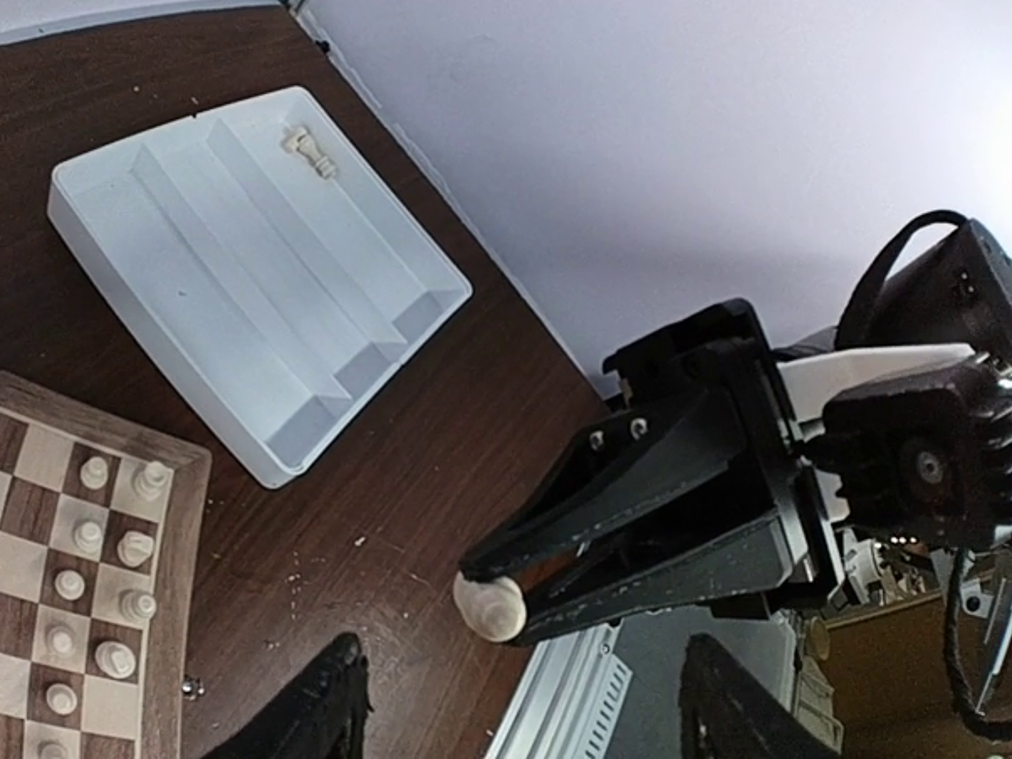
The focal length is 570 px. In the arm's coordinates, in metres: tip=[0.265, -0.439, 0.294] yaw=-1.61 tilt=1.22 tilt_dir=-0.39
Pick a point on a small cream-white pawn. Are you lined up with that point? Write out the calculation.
Small cream-white pawn: at (492, 607)
Spot straight below the gripper: (197, 678)
Gap right in the picture ≈ 0.007 m
Gap up in the picture ≈ 0.016 m
Picture right, in the arm's axes = (cos(yaw), sin(yaw)) = (cos(-1.61), sin(-1.61)) = (-0.039, -0.999)
Picture up, in the arm's axes = (-sin(yaw), cos(yaw)) = (0.999, -0.039)
Move = gap right × picture right + gap up × picture up = 0.007 × (-0.039, -0.999) + 0.016 × (0.999, -0.039) = (0.016, -0.008) m
Goal = tip + move = (0.265, -0.439) + (0.016, -0.008) = (0.281, -0.447) m
Length of the move = √(0.016² + (-0.008)²) = 0.018 m
Lined up (within 0.02 m)? 0.018 < 0.02, so yes
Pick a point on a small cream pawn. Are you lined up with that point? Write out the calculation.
Small cream pawn: at (93, 472)
Spot straight below the gripper: (197, 678)
Gap right in the picture ≈ -0.091 m
Gap up in the picture ≈ 0.084 m
Picture right, in the arm's axes = (cos(yaw), sin(yaw)) = (cos(-1.61), sin(-1.61)) = (-0.039, -0.999)
Picture up, in the arm's axes = (-sin(yaw), cos(yaw)) = (0.999, -0.039)
Move = gap right × picture right + gap up × picture up = -0.091 × (-0.039, -0.999) + 0.084 × (0.999, -0.039) = (0.087, 0.088) m
Goal = tip + move = (0.265, -0.439) + (0.087, 0.088) = (0.352, -0.351) m
Length of the move = √(0.087² + 0.088²) = 0.124 m
Lined up (within 0.02 m)? 0.124 ≥ 0.02, so no
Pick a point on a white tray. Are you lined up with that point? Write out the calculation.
White tray: at (279, 287)
Spot straight below the gripper: (197, 678)
Gap right in the picture ≈ -0.020 m, after correcting for the viewing angle (in raw pixels, the point is right of the landing spot)
Gap up in the picture ≈ 0.290 m
Picture right, in the arm's axes = (cos(yaw), sin(yaw)) = (cos(-1.61), sin(-1.61)) = (-0.039, -0.999)
Picture up, in the arm's axes = (-sin(yaw), cos(yaw)) = (0.999, -0.039)
Move = gap right × picture right + gap up × picture up = -0.020 × (-0.039, -0.999) + 0.290 × (0.999, -0.039) = (0.290, 0.009) m
Goal = tip + move = (0.265, -0.439) + (0.290, 0.009) = (0.555, -0.430) m
Length of the move = √(0.290² + 0.009²) = 0.290 m
Lined up (within 0.02 m)? 0.290 ≥ 0.02, so no
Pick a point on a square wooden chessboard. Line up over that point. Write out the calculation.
Square wooden chessboard: at (32, 439)
Spot straight below the gripper: (197, 678)
Gap right in the picture ≈ -0.132 m
Gap up in the picture ≈ 0.091 m
Picture right, in the arm's axes = (cos(yaw), sin(yaw)) = (cos(-1.61), sin(-1.61)) = (-0.039, -0.999)
Picture up, in the arm's axes = (-sin(yaw), cos(yaw)) = (0.999, -0.039)
Move = gap right × picture right + gap up × picture up = -0.132 × (-0.039, -0.999) + 0.091 × (0.999, -0.039) = (0.096, 0.128) m
Goal = tip + move = (0.265, -0.439) + (0.096, 0.128) = (0.361, -0.311) m
Length of the move = √(0.096² + 0.128²) = 0.160 m
Lined up before the move (within 0.02 m)? 0.160 ≥ 0.02, so no
